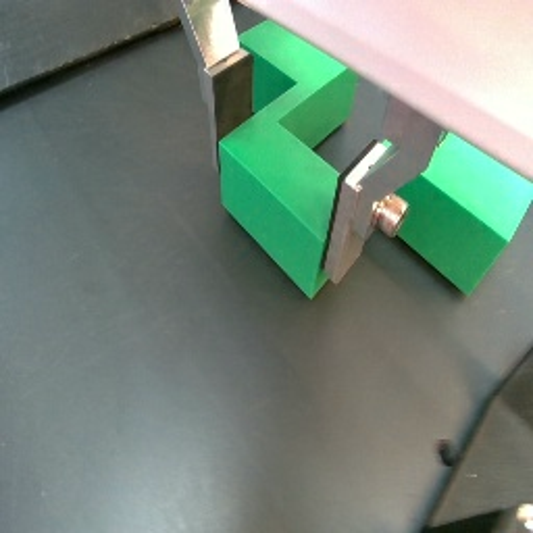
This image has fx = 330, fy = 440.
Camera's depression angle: 53 deg
